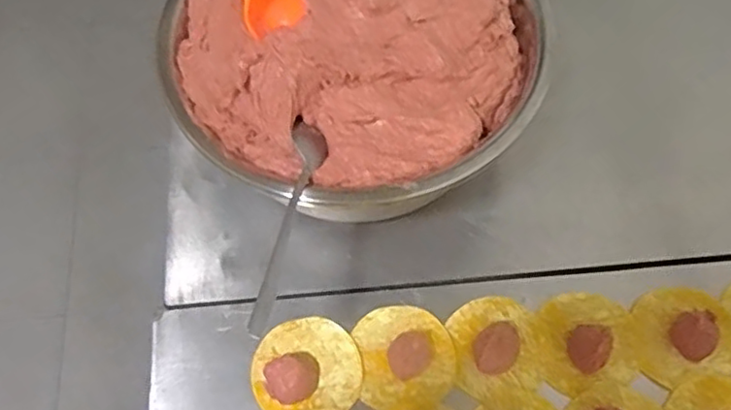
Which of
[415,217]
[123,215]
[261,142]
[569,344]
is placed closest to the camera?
[261,142]

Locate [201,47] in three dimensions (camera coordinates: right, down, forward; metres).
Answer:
(-0.121, -0.116, 0.482)

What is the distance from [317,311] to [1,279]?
1.173 metres

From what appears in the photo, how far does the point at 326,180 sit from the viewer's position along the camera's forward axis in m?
0.440

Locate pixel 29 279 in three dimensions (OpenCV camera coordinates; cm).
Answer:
(-74.4, 16.5, 140.7)

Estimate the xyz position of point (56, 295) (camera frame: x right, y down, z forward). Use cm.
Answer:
(-67.6, 19.8, 139.1)

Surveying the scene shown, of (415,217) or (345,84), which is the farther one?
(415,217)

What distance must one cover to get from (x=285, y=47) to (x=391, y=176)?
115 millimetres

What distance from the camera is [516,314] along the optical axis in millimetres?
511

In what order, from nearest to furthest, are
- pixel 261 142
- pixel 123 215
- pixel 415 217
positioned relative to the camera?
pixel 261 142, pixel 415 217, pixel 123 215

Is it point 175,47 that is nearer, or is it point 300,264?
point 175,47

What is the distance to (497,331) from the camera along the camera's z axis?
1.591ft

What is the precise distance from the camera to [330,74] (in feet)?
1.471

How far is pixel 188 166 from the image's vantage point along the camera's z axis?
0.586 m

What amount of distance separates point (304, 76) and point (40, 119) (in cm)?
138.2

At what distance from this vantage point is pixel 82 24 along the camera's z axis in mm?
1735

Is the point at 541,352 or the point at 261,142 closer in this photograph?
the point at 261,142

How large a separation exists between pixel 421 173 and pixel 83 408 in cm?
113.6

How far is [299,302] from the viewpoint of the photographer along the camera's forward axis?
0.517 m

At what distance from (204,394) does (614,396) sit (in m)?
0.311

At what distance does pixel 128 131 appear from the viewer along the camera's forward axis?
4.938 ft

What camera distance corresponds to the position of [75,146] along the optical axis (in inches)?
59.25

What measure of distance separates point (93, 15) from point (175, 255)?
1.432 meters
